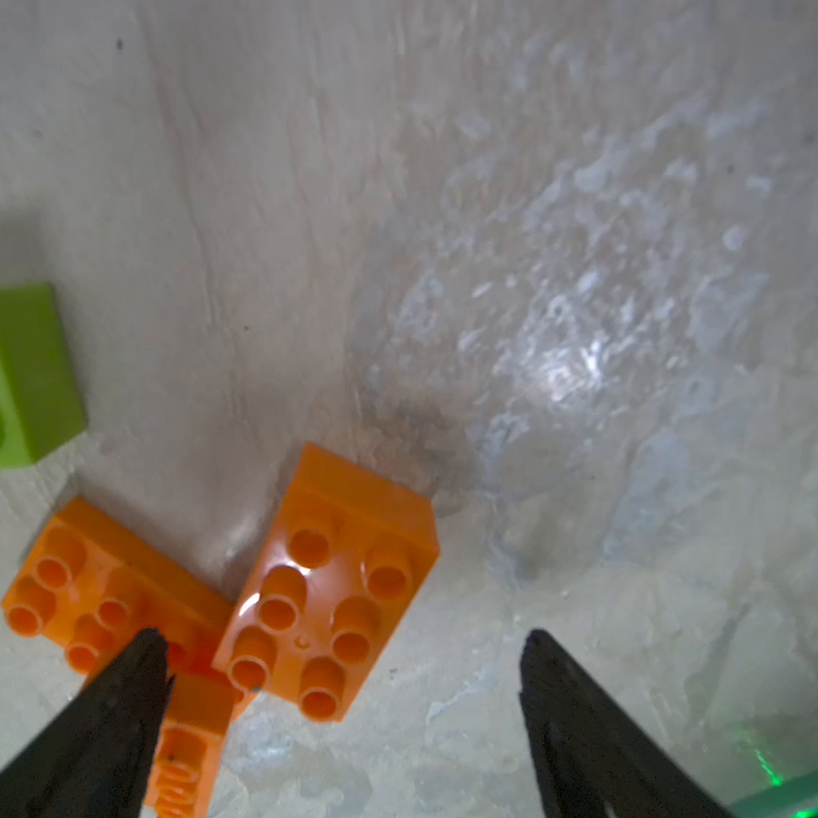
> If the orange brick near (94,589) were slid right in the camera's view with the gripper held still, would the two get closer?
yes
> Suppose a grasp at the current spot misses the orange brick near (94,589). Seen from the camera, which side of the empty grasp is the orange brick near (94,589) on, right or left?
left
